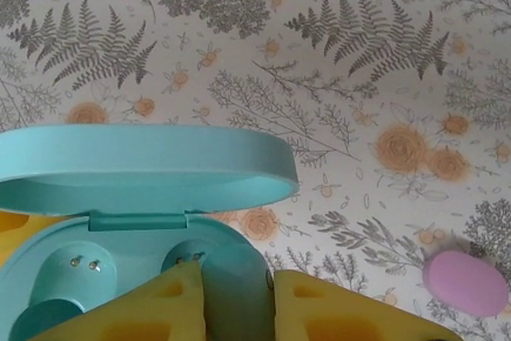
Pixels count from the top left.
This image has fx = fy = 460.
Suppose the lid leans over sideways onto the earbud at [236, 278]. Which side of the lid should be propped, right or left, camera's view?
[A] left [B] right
[B]
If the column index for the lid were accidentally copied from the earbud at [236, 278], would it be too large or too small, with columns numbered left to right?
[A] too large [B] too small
[A]
